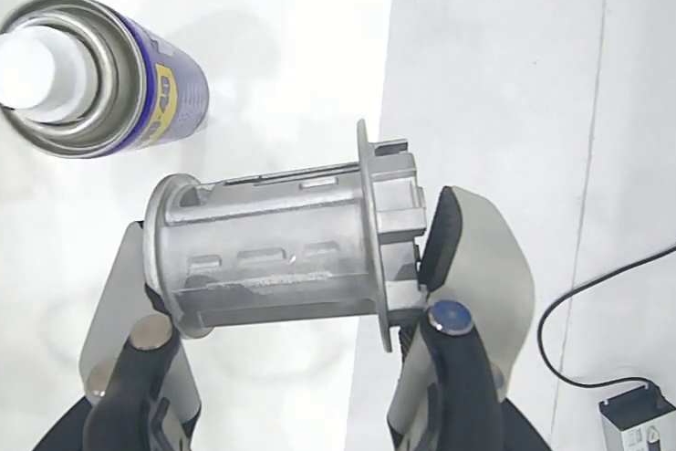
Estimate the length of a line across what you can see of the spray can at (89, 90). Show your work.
Actual span ≈ 4.5 cm
Edges: (52, 153), (132, 21)
Apparent span = sqrt((132 - 52)^2 + (153 - 21)^2) = 154 px
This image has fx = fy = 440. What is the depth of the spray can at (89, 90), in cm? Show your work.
Distance = focal length * actual span / apparent span = 440 * 4.5 / 154 = 12.9 cm
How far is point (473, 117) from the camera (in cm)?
76.7
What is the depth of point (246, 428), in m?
0.248
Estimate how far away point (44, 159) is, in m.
0.222
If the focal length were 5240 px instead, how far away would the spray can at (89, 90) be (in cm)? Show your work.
Distance = focal length * actual span / apparent span = 5240 * 4.5 / 154 = 153.1 cm
